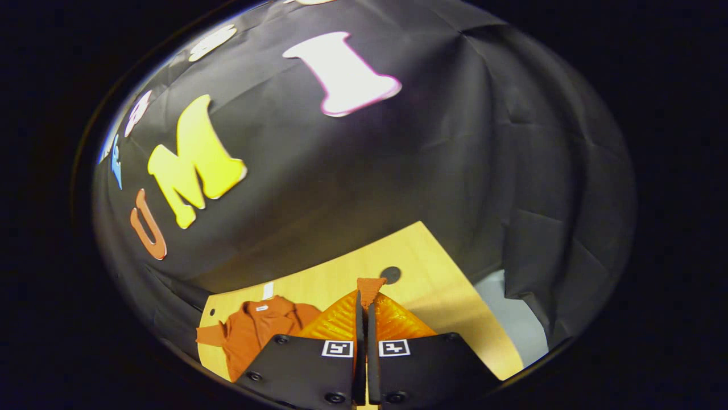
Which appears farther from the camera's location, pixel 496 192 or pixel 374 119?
pixel 496 192

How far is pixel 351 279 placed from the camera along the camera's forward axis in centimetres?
44.1

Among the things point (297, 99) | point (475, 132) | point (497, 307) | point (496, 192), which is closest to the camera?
point (297, 99)

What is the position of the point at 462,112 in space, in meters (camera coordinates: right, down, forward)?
(0.263, -0.297, 0.375)

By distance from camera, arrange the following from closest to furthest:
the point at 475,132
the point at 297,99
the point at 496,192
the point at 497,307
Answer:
1. the point at 297,99
2. the point at 475,132
3. the point at 496,192
4. the point at 497,307

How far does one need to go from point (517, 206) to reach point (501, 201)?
0.247ft

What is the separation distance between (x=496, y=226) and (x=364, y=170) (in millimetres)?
591

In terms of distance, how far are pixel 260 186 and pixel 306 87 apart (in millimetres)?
283

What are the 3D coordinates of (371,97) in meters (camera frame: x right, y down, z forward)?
(0.014, -0.284, 0.335)

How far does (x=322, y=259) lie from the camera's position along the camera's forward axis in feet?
1.776

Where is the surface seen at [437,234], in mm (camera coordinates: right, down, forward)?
(240, 92, 567)

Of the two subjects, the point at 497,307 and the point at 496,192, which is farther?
the point at 497,307

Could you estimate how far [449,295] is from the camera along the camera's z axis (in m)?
0.294

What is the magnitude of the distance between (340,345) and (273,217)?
0.438m

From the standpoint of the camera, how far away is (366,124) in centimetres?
36.8

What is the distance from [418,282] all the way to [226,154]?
55.8 cm

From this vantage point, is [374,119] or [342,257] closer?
[374,119]

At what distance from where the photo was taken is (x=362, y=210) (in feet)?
1.564

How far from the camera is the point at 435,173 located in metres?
0.458

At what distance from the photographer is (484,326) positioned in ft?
0.660

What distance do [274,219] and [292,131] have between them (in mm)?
254

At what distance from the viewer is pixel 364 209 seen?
1.561ft

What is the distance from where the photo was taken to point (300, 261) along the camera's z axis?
529 millimetres
